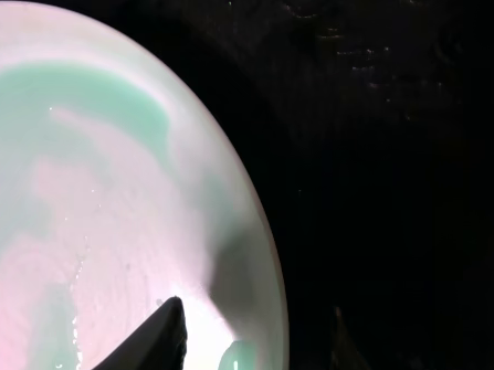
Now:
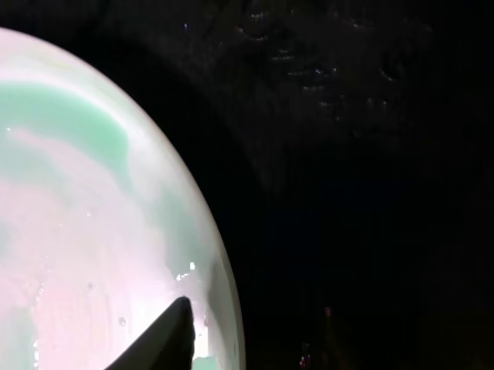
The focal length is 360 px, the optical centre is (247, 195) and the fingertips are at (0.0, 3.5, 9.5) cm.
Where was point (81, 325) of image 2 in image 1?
[119, 304]
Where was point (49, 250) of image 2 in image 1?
[89, 229]
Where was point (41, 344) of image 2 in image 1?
[80, 321]
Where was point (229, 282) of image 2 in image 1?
[274, 263]
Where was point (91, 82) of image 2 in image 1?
[134, 60]
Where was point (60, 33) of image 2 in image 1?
[103, 11]
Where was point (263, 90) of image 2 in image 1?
[309, 69]
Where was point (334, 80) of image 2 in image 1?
[386, 59]
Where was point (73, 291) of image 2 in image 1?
[111, 270]
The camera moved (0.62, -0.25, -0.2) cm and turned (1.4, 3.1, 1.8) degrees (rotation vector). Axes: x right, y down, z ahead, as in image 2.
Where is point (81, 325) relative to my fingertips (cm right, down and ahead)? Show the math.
Match in image 1: (119, 304)
Lens distortion: small
Without the rotation = (119, 304) rotated by (-1.4, -3.1, -1.8) degrees = (99, 320)
Disparity in x = 99 − 81 = 18 px
Pixels from centre = 99 − 247 = -148 px
Depth = (focal length × move right − pixels from centre × move ahead) / disparity = (360 × 0.62 − (-148) × (-0.2)) / 18 = (223.2 − 29.6) / 18 = 193.6 / 18 = 10.8 cm
Right of the camera = (x − centre x) × depth / focal length = (81 − 247) × 10.8 / 360 = -5.0 cm
Down from the camera = (y − centre y) × depth / focal length = (325 − 195) × 10.8 / 360 = 3.9 cm
Offset = (right, down, depth) − fingertips = (-5.0, 3.9, 10.8) − (0.0, 3.5, 9.5) = (-5.0, 0.4, 1.3) cm
Between the fingers? maybe
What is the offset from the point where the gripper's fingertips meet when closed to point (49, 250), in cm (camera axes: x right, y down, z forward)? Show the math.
Match in image 1: (89, 229)
Lens distortion: small
Without the rotation = (89, 229) rotated by (-1.4, -3.1, -1.8) degrees = (66, 244)
Disparity in x = 66 − 49 = 17 px
Pixels from centre = 66 − 247 = -181 px
Depth = (focal length × move right − pixels from centre × move ahead) / disparity = (360 × 0.62 − (-181) × (-0.2)) / 17 = (223.2 − 36.2) / 17 = 187 / 17 = 11.0 cm
Right of the camera = (x − centre x) × depth / focal length = (49 − 247) × 11.0 / 360 = -6.0 cm
Down from the camera = (y − centre y) × depth / focal length = (250 − 195) × 11.0 / 360 = 1.7 cm
Offset = (right, down, depth) − fingertips = (-6.0, 1.7, 11.0) − (0.0, 3.5, 9.5) = (-6.0, -1.8, 1.5) cm
Between the fingers? no
